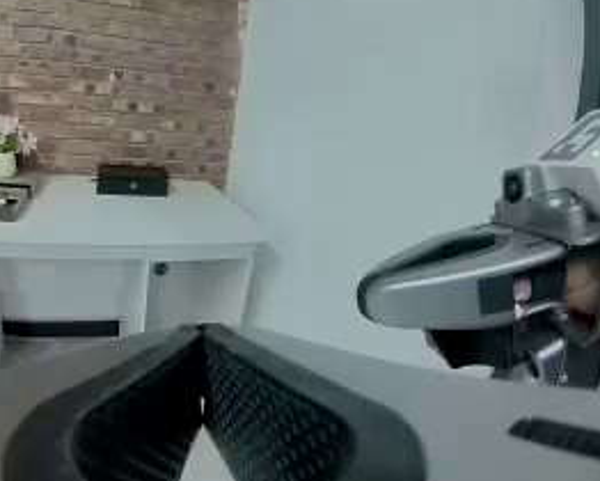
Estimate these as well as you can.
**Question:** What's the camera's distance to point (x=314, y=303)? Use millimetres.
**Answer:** 1077 millimetres

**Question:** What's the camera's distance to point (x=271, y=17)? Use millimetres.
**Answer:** 1125 millimetres

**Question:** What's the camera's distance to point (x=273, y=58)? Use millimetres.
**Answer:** 1142 millimetres

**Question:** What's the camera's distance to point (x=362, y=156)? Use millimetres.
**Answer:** 892 millimetres

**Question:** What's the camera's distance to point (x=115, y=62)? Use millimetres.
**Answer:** 1035 millimetres

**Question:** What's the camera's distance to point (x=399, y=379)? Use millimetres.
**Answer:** 80 millimetres

